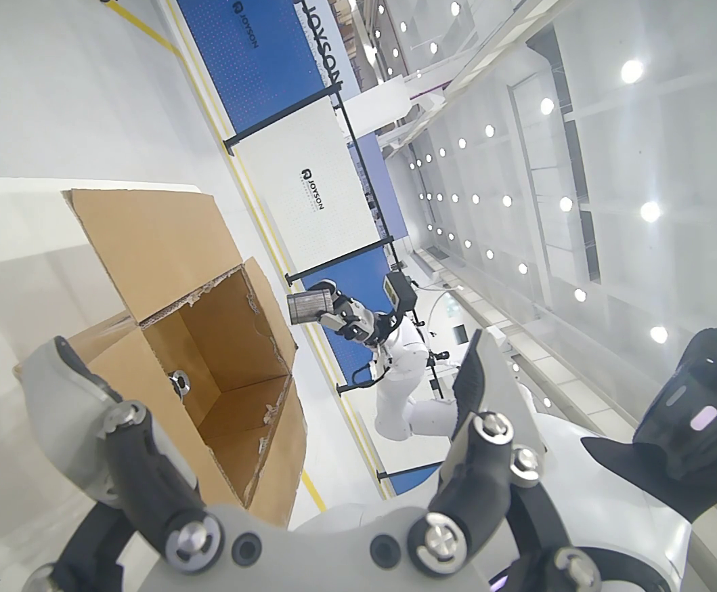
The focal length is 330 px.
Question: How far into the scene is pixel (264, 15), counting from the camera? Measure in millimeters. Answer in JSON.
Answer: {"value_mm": 2747}

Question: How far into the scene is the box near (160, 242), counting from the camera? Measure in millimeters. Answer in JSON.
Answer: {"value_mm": 325}

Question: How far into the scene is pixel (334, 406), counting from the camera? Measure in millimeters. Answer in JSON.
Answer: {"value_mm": 3535}

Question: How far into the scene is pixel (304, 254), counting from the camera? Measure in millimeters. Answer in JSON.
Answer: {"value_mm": 3366}

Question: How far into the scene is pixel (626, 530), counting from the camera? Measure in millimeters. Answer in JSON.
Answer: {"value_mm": 388}

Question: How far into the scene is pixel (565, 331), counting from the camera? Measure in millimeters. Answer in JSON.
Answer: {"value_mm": 6259}

